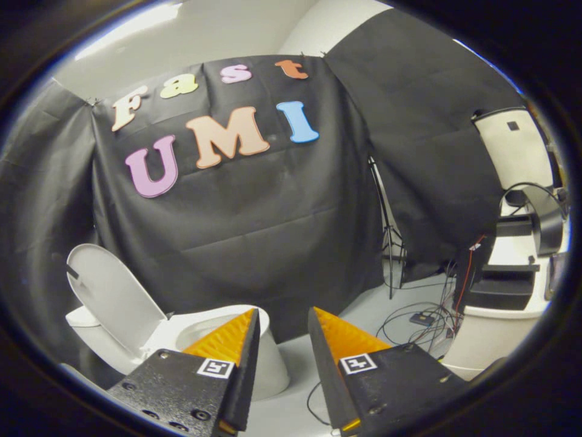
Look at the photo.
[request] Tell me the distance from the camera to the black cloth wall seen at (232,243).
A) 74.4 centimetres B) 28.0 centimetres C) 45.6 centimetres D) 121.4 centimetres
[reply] A) 74.4 centimetres
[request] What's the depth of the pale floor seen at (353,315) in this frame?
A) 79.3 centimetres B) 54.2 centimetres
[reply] A) 79.3 centimetres
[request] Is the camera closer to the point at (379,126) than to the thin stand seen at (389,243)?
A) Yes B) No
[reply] A) Yes
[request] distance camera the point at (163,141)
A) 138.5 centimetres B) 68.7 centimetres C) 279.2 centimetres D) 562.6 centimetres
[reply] B) 68.7 centimetres
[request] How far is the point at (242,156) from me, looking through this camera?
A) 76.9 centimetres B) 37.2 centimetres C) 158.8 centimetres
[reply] A) 76.9 centimetres
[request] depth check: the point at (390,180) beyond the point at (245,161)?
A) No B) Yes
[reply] B) Yes
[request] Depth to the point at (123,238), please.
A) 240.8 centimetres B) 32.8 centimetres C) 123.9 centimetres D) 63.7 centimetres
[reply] D) 63.7 centimetres
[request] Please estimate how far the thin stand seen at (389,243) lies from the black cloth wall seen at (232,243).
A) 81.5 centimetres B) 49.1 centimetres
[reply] A) 81.5 centimetres
